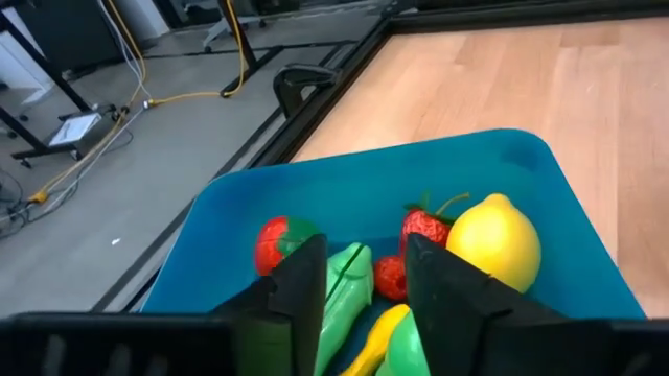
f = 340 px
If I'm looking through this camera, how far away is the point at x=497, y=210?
approx. 164 millimeters
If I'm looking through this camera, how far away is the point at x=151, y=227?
approx. 1702 millimeters
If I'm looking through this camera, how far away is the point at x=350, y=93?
approx. 368 millimeters
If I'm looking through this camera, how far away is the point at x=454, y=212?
approx. 189 millimeters
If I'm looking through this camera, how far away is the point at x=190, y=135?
approx. 2285 millimeters
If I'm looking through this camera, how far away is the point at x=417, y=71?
approx. 364 millimeters
